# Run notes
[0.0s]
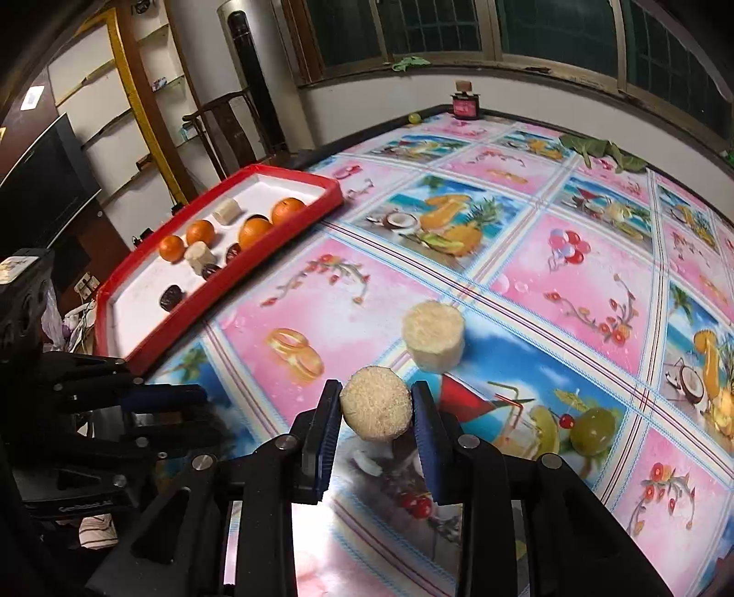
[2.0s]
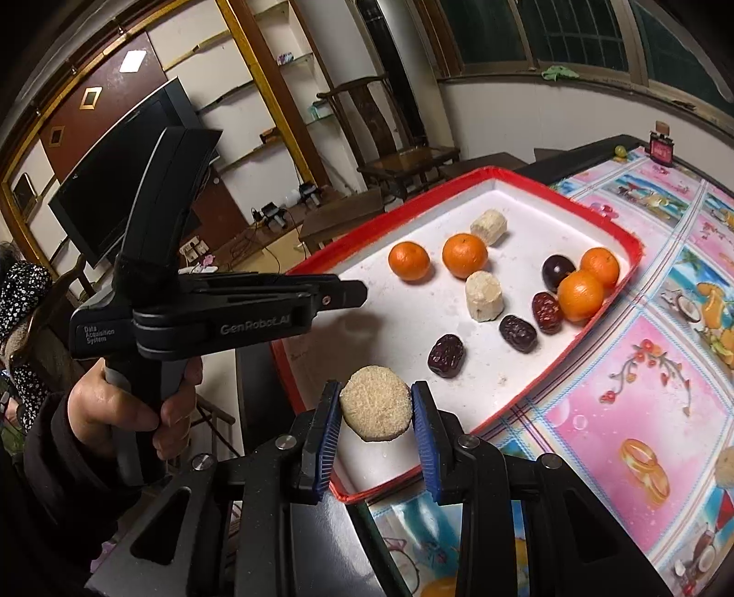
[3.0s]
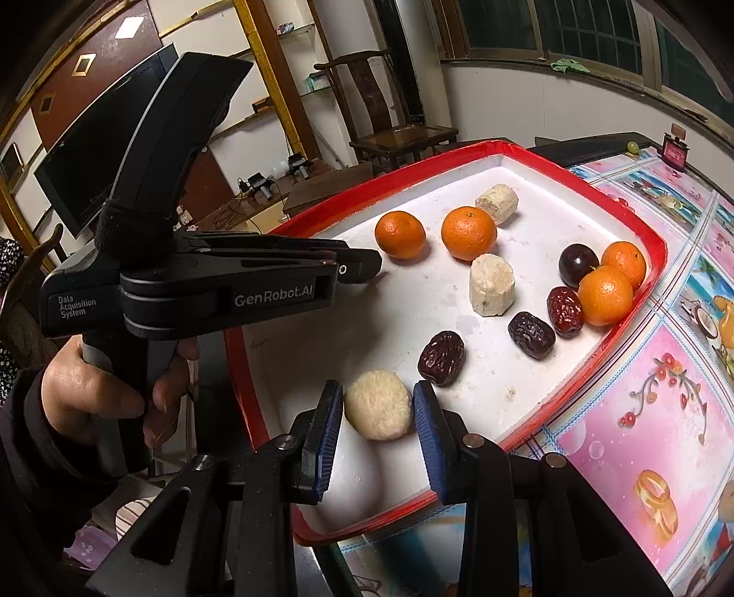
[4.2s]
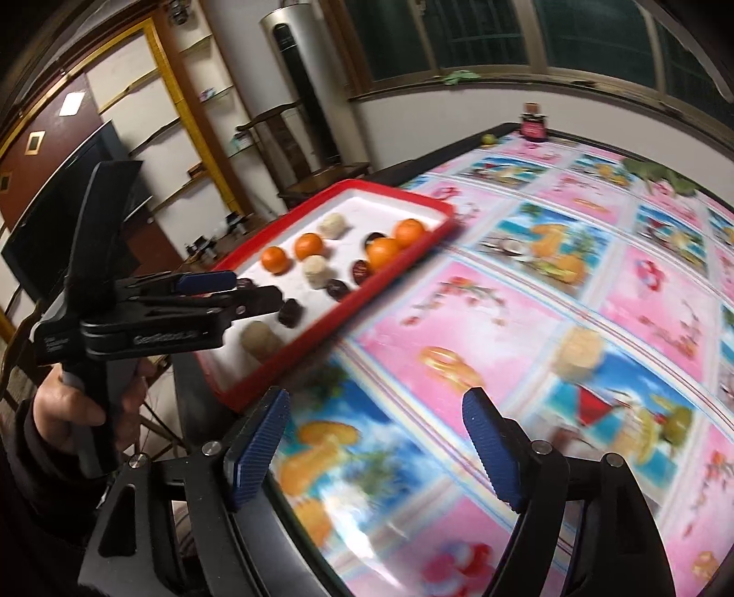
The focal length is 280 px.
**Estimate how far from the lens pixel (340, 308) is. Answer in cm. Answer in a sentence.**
Judging by eye, pixel (340, 308) is 23 cm from the camera.

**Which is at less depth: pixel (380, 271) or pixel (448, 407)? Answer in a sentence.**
Between pixel (380, 271) and pixel (448, 407), the one that comes first in depth is pixel (448, 407).

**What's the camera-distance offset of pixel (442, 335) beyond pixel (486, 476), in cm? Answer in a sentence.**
Seen from the camera, pixel (442, 335) lies further off than pixel (486, 476) by about 8 cm.

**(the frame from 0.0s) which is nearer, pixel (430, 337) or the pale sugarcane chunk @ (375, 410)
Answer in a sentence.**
Checking pixel (430, 337) against the pale sugarcane chunk @ (375, 410), the one with less depth is the pale sugarcane chunk @ (375, 410).

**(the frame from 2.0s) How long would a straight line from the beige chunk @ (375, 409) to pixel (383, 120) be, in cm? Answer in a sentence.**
The straight-line distance between the beige chunk @ (375, 409) and pixel (383, 120) is 170 cm.

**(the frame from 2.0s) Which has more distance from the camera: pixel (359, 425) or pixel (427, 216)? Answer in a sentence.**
Between pixel (427, 216) and pixel (359, 425), the one lying at greater depth is pixel (427, 216).

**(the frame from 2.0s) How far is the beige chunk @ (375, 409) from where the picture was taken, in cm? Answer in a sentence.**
Looking through the camera, the beige chunk @ (375, 409) is about 11 cm away.

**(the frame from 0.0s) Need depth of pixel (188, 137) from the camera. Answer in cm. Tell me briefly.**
The scene depth at pixel (188, 137) is 131 cm.

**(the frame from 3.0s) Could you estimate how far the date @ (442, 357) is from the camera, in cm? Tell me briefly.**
From the lens, the date @ (442, 357) is about 13 cm away.

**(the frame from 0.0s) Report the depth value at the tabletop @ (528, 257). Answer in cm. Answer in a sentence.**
The tabletop @ (528, 257) has a depth from the camera of 19 cm.

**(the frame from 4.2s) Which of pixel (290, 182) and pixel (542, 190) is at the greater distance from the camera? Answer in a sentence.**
Of pixel (290, 182) and pixel (542, 190), the one farther from the camera is pixel (290, 182).

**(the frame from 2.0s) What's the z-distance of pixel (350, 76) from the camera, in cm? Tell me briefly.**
Pixel (350, 76) sits 136 cm from the camera.

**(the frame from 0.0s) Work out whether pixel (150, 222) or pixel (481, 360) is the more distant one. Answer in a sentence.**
Looking at pixel (150, 222) and pixel (481, 360), the one further back is pixel (150, 222).

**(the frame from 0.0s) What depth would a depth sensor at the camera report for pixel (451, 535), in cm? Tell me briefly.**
The distance between the lens and pixel (451, 535) is 10 cm.

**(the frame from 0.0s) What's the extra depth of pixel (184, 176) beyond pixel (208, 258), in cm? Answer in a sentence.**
How much farther pixel (184, 176) is than pixel (208, 258) from the camera: 120 cm.

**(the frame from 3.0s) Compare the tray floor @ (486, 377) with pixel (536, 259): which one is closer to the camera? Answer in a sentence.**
Of pixel (536, 259) and the tray floor @ (486, 377), the one nearer the lens is the tray floor @ (486, 377).

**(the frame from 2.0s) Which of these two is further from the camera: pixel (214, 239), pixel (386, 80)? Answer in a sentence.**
Seen from the camera, of pixel (214, 239) and pixel (386, 80) the further one is pixel (214, 239).

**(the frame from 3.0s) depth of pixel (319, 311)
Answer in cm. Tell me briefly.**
The range from the camera to pixel (319, 311) is 18 cm.

